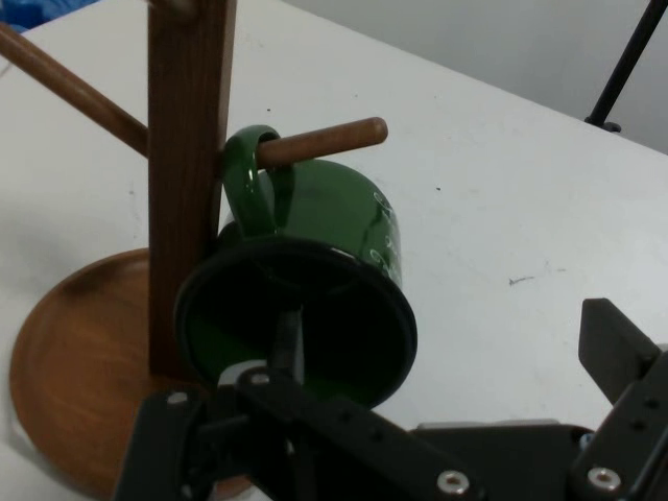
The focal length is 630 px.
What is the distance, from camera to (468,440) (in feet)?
0.375

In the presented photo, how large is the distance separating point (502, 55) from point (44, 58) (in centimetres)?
86.3

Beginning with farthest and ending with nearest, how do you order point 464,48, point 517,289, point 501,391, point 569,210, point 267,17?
point 464,48 → point 267,17 → point 569,210 → point 517,289 → point 501,391

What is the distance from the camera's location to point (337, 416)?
0.115 metres

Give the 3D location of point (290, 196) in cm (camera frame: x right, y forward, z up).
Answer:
(-1.6, 23.4, 2.0)

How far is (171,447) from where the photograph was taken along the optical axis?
0.111 metres

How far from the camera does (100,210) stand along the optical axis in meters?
0.386

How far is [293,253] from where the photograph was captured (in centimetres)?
20.8

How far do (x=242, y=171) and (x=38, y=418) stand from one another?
0.479 ft

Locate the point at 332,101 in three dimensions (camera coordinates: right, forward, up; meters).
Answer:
(-0.002, 0.537, 0.126)

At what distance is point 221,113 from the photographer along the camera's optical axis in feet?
0.679

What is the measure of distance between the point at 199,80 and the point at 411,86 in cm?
42.0

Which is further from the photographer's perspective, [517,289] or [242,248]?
[517,289]

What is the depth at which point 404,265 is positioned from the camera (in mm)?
409

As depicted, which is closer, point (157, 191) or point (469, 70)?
point (157, 191)

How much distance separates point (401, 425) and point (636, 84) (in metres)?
0.783

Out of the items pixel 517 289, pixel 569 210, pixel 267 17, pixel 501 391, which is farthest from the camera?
pixel 267 17

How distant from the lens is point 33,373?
0.925 ft

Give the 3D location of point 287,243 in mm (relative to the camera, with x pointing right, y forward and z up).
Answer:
(-16, 208, 2)

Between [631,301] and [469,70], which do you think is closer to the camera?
[631,301]

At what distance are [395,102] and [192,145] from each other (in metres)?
0.375

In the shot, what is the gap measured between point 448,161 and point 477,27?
0.517 meters

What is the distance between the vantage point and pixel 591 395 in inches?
14.25
